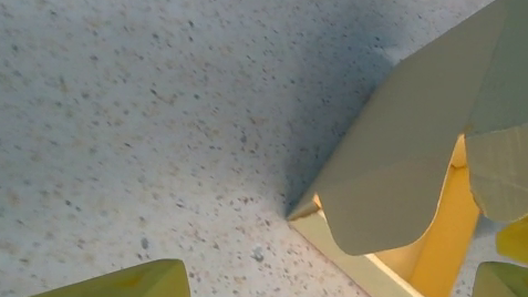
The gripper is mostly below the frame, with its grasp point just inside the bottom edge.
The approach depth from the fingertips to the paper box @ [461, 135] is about 83 mm.
